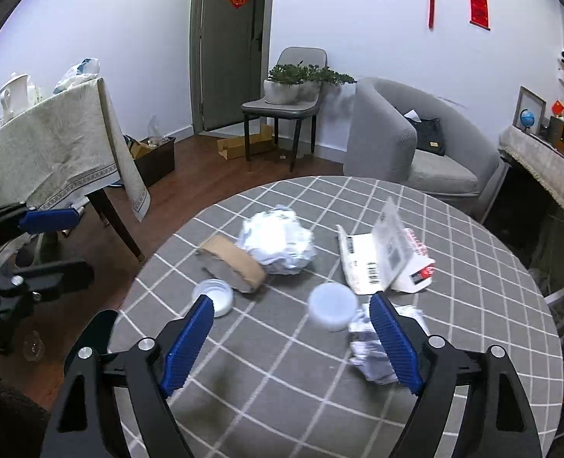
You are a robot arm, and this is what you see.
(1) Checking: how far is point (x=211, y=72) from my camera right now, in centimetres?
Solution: ~192.1 centimetres.
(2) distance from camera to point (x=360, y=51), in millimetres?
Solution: ~1124 millimetres.
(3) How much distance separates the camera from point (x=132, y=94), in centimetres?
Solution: ~138.1 centimetres.
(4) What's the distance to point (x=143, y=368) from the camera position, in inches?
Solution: ~2.2 inches.
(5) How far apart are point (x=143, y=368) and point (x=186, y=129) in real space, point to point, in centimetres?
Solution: ~244.4 centimetres.
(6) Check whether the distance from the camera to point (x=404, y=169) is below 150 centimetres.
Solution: Yes.
